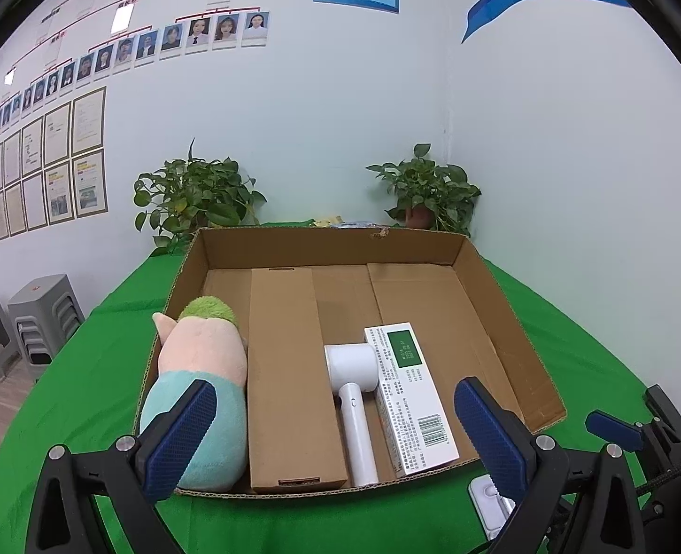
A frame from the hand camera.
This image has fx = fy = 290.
Which is closer to where the photo was taken from, pixel column 336, row 294 or pixel column 431, row 129?
A) pixel column 336, row 294 B) pixel column 431, row 129
A)
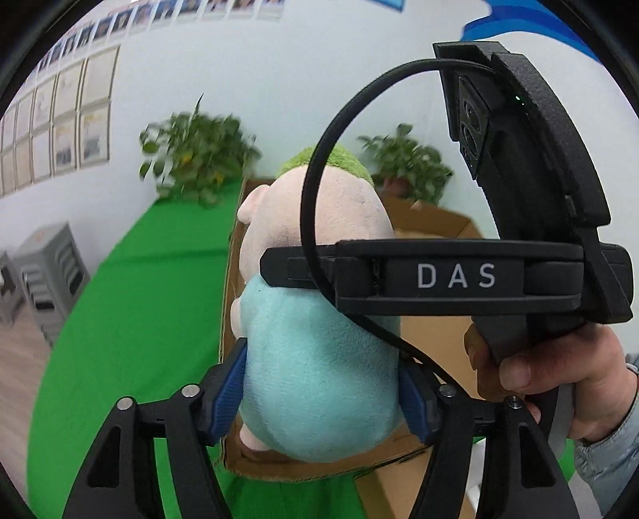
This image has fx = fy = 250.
Which is closer to where the photo was taken from, pixel column 227, row 164 or pixel column 176, row 332?
A) pixel column 227, row 164 B) pixel column 176, row 332
B)
